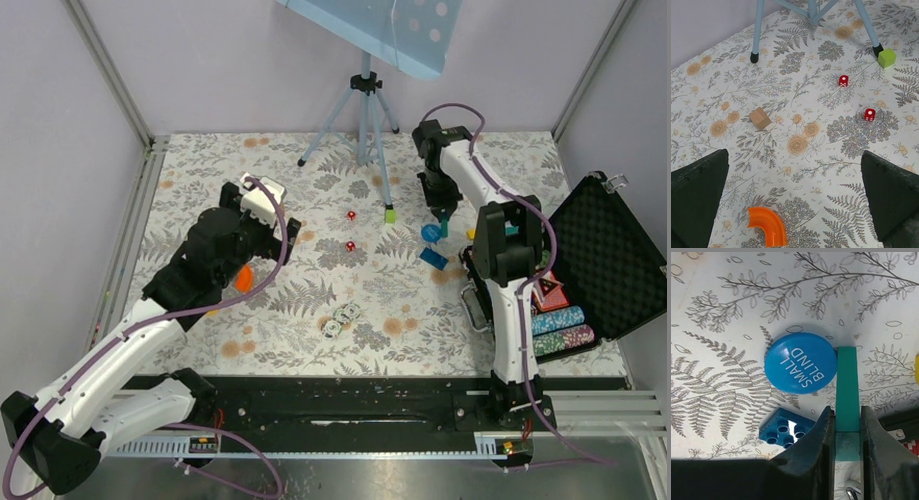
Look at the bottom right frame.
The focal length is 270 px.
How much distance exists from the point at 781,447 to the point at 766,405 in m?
0.056

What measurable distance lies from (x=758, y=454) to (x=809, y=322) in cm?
14.2

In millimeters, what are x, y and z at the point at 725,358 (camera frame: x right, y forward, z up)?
(-44, 184, 11)

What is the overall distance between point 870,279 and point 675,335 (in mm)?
120

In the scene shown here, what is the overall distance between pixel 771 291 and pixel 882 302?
6.8 centimetres

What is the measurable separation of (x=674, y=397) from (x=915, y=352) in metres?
0.177

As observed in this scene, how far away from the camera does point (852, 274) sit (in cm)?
15.0

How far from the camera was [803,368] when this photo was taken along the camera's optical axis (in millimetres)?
183

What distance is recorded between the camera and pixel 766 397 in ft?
0.684

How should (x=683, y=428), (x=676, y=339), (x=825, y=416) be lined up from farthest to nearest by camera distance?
1. (x=683, y=428)
2. (x=676, y=339)
3. (x=825, y=416)

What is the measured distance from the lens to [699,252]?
0.468 feet

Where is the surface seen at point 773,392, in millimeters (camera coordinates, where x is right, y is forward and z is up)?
(-15, 206, -13)

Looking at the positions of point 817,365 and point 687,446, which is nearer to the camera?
point 817,365

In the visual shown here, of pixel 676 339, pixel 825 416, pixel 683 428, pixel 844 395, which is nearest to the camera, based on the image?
pixel 825 416

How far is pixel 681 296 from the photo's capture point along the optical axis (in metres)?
0.157

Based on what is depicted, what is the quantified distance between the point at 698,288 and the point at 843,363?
91mm

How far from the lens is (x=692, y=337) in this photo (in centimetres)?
17.3

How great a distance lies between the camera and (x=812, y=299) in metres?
0.160

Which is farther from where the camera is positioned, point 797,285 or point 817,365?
point 817,365

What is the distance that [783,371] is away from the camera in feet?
0.600

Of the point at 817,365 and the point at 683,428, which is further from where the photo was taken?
the point at 683,428

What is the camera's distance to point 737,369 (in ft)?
0.623

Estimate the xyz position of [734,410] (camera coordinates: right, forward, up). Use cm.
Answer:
(-4.5, 21.5, -2.6)
